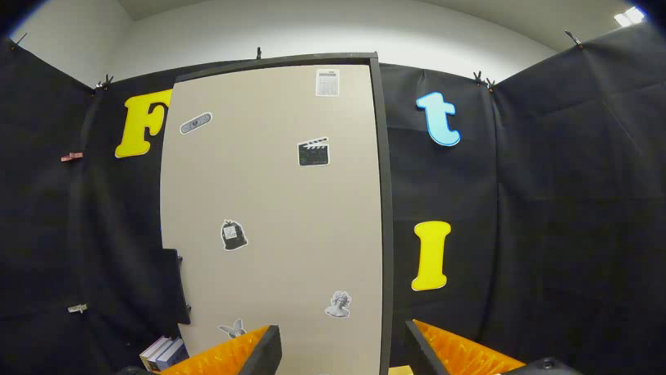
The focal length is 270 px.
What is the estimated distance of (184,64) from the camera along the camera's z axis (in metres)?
0.82

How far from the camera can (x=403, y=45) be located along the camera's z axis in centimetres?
89.5

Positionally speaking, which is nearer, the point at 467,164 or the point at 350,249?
the point at 350,249

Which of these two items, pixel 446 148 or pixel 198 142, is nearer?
pixel 198 142

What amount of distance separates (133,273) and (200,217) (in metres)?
0.69

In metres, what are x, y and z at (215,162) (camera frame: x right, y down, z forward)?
(-0.168, -0.045, 0.360)

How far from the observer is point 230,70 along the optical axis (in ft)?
1.24

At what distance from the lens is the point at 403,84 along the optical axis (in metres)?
0.84

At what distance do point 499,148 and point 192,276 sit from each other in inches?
39.25

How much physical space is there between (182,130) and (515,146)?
37.12 inches

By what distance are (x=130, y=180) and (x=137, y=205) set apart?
0.357ft

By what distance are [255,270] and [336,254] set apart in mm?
115

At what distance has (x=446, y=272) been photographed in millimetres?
767

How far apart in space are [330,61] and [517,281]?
0.86 meters

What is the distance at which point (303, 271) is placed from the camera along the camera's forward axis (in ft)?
1.10

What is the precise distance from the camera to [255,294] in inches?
13.19

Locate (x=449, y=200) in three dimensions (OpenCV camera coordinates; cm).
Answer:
(37.1, 4.2, 79.8)

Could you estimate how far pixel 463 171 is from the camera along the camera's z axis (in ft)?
2.68

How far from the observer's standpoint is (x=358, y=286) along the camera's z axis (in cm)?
33.0

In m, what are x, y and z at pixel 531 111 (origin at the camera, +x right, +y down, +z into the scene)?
(0.656, -0.316, 0.687)
